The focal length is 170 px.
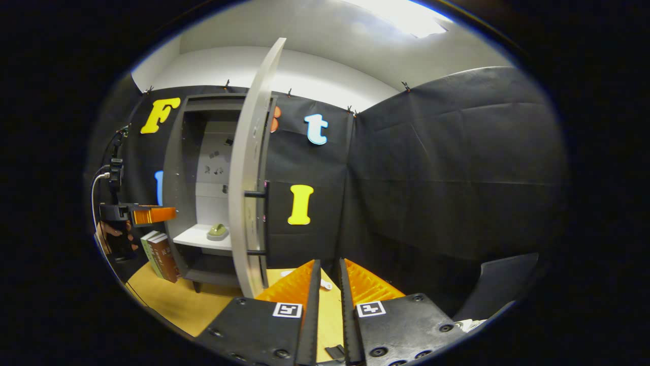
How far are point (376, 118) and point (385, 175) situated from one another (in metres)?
0.48

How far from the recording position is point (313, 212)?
3.608ft

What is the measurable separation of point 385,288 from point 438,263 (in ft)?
2.42

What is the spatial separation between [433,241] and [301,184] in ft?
2.81

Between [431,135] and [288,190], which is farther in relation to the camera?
[288,190]

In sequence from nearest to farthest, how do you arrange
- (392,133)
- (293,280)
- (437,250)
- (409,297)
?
(409,297)
(293,280)
(437,250)
(392,133)

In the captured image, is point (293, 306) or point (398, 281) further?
point (398, 281)

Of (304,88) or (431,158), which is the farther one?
(304,88)

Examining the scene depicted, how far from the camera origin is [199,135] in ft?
1.79

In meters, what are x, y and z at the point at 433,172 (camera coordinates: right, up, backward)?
(0.515, 0.078, -0.649)

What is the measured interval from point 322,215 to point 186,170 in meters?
0.90

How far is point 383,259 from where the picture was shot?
829 mm

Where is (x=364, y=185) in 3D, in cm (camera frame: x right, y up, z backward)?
(25.8, 0.9, -105.2)

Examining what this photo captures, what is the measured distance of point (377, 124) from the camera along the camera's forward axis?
100.1 cm

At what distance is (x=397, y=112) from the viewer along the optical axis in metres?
0.85

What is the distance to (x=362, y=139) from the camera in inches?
43.98

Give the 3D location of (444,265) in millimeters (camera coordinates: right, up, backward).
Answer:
(540, -401, -507)

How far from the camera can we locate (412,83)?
139.6cm

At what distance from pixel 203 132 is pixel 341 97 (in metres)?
1.16

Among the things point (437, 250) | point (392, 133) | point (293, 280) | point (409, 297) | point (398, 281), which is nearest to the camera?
point (409, 297)

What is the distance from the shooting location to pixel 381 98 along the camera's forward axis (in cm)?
149.0

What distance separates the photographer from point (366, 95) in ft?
4.54

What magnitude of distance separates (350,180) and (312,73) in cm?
115.3
